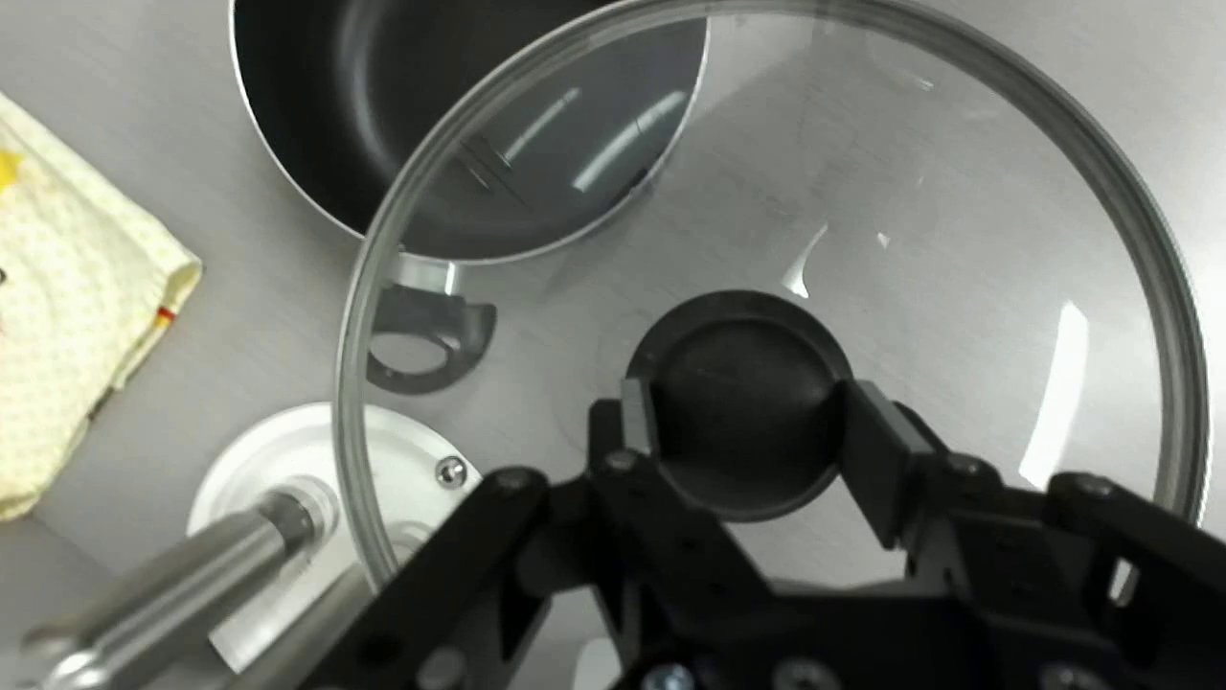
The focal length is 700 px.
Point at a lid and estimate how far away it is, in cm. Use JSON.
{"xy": [951, 264], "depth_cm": 44.6}
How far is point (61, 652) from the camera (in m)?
0.29
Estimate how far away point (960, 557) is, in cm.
9.6
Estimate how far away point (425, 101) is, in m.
0.46
